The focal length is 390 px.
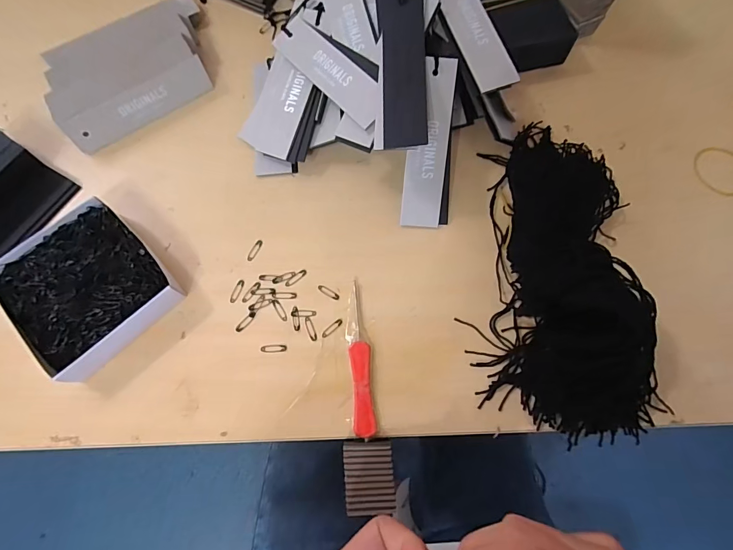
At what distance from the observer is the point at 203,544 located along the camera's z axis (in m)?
0.872

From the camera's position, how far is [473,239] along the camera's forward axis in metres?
0.323

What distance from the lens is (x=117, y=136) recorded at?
34.4 centimetres

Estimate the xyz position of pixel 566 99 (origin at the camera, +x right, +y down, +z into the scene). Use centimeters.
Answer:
(19.0, -16.6, 37.1)

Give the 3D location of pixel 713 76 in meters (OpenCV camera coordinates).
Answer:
(0.342, -0.196, 0.384)

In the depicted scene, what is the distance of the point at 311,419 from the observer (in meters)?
0.278

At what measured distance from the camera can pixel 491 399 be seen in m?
0.282

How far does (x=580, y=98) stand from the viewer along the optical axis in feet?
1.220

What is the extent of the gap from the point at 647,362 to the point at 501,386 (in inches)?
3.80

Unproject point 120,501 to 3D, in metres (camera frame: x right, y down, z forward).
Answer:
(-0.563, 0.519, 0.892)

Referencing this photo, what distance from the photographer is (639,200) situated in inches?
13.11

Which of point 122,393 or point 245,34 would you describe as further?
point 245,34

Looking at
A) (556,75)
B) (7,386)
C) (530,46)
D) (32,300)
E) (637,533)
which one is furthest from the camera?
(637,533)

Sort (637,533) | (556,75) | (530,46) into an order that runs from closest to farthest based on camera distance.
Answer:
(530,46) < (556,75) < (637,533)

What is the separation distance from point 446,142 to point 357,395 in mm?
204

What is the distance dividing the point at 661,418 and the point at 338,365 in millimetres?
234

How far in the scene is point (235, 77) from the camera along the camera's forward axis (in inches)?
14.68

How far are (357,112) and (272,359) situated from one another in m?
0.195

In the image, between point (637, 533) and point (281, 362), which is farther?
point (637, 533)

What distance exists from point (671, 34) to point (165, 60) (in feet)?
1.618

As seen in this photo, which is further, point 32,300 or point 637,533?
point 637,533

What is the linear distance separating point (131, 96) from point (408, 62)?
9.33 inches

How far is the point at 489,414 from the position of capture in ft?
0.913
